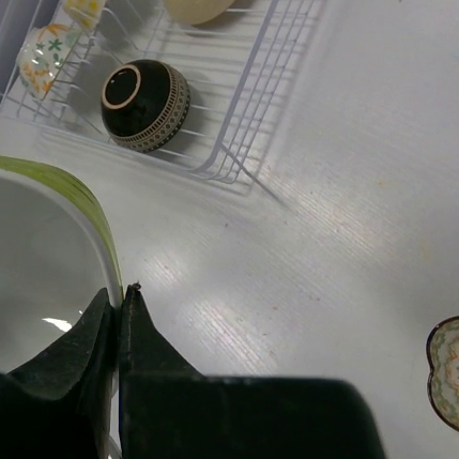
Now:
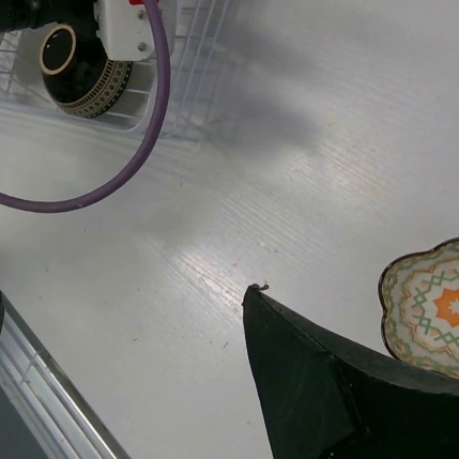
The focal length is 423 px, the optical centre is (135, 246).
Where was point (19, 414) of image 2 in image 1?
hidden
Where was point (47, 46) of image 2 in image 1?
[111, 81]
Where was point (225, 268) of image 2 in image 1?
[264, 310]
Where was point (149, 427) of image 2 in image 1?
out of view
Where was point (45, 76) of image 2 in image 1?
[105, 109]
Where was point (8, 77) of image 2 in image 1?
[62, 106]
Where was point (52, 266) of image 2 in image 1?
hidden
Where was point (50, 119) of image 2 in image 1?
[99, 149]
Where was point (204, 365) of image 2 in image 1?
hidden
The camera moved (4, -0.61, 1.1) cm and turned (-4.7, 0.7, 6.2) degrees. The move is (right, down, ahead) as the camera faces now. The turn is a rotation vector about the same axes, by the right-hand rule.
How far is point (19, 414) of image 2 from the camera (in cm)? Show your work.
Same point in image 1: hidden, so can't triangulate
Estimated depth ≈ 57.9 cm
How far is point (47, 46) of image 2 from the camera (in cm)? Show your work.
Same point in image 1: (111, 81)
Lens distortion: small
Without the rotation = (111, 81) rotated by (4.7, -0.7, -6.2) degrees = (85, 44)
Disparity in x = 85 − 47 = 38 px
Pixels from centre = 85 − 135 = -50 px
Depth = (focal length × move right − pixels from centre × move ahead) / disparity = (423 × 4 − (-50) × 1.1) / 38 = (1692 − (-55)) / 38 = 1747 / 38 = 46.0 cm
